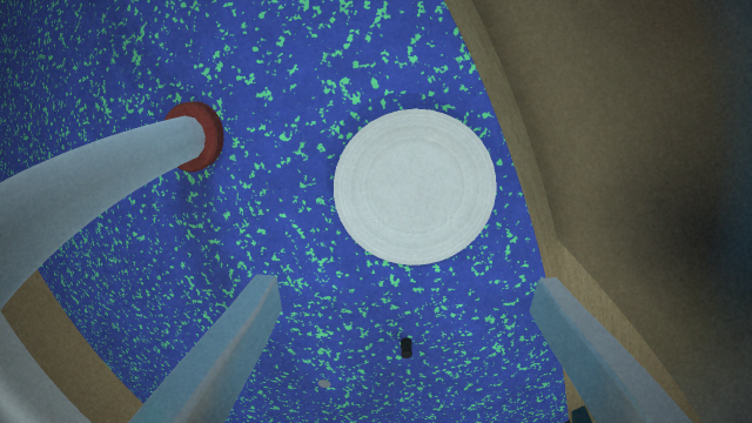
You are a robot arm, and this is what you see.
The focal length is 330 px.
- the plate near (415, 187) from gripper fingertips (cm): 28.0
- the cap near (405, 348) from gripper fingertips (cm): 38.0
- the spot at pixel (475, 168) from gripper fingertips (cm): 28.1
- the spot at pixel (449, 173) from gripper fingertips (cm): 28.4
